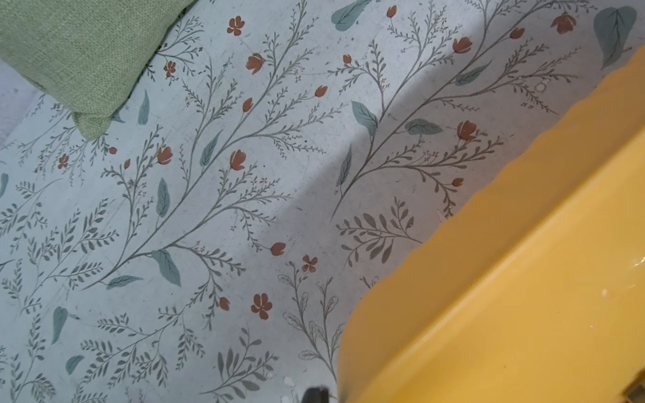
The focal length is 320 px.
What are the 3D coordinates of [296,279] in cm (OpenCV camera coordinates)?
(-1.8, 5.1, 21.8)

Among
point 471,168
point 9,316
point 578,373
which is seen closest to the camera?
point 578,373

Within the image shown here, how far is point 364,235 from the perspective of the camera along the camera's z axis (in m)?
0.205

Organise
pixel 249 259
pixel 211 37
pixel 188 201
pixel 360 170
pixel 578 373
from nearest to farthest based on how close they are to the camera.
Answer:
pixel 578 373, pixel 360 170, pixel 249 259, pixel 188 201, pixel 211 37

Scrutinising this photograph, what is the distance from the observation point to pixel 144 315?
0.264 metres

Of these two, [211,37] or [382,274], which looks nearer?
[382,274]

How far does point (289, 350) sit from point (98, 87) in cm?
25.1

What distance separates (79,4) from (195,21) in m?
0.082

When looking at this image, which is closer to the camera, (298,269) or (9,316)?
(298,269)

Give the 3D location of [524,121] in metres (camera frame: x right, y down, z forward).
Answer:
(0.118, -0.043, 0.180)

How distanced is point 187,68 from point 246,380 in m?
0.245

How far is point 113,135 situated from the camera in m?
0.316

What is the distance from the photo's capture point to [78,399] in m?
0.275

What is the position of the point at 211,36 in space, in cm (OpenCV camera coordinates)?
(-9.3, -13.1, 28.9)

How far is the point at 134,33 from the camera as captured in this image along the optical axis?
0.273 meters

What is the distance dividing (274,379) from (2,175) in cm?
37.9

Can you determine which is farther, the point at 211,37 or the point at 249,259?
the point at 211,37

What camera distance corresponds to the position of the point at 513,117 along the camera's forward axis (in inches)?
7.19

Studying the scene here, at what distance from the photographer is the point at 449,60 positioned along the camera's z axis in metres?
0.205

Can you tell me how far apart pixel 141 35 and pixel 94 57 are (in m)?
0.038

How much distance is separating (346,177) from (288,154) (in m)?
0.049

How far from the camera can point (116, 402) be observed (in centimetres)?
25.9

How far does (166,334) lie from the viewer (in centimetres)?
25.2
